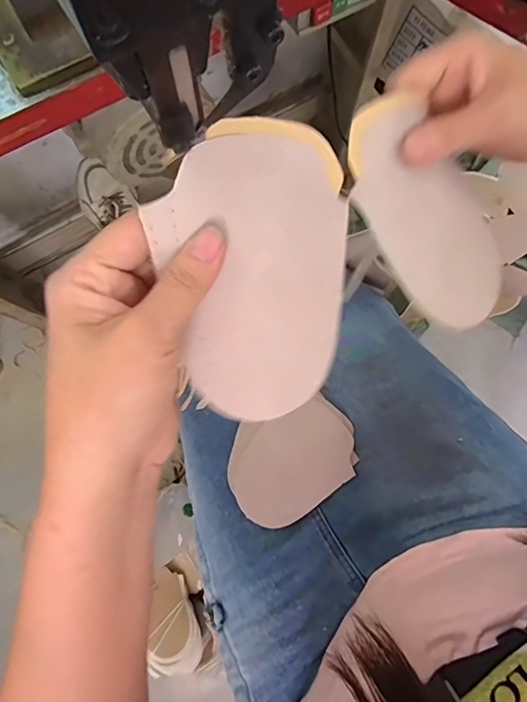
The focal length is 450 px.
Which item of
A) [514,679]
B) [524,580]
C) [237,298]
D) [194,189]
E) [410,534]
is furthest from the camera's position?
[410,534]

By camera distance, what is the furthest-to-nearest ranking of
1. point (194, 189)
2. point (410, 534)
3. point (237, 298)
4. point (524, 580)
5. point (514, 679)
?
1. point (410, 534)
2. point (524, 580)
3. point (514, 679)
4. point (237, 298)
5. point (194, 189)

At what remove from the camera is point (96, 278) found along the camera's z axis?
177 millimetres

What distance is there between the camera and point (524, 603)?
31.6 centimetres

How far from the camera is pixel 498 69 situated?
0.724ft

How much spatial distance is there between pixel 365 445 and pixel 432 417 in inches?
2.77

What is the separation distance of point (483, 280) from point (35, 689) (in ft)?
0.945

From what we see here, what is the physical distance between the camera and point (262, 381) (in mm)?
214

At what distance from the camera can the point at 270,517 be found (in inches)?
16.48

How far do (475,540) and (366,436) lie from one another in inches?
5.00

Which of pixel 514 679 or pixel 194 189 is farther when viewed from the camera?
pixel 514 679

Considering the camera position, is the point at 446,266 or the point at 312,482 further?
the point at 312,482

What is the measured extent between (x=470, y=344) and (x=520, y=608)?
81.5cm

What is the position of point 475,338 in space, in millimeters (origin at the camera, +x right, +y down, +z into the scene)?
(492, -31, 1046)

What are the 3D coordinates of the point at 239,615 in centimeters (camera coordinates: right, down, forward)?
(-2.1, 23.7, 42.5)

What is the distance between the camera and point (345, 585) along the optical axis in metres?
0.409

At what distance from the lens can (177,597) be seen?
2.599 ft

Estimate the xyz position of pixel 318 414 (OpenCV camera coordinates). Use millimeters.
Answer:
(55, 62, 456)

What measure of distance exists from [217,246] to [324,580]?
343mm

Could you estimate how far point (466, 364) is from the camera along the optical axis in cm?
104.1

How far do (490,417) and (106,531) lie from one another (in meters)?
0.401

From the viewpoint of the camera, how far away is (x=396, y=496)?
0.434 meters

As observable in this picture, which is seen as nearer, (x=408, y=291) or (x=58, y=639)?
(x=58, y=639)
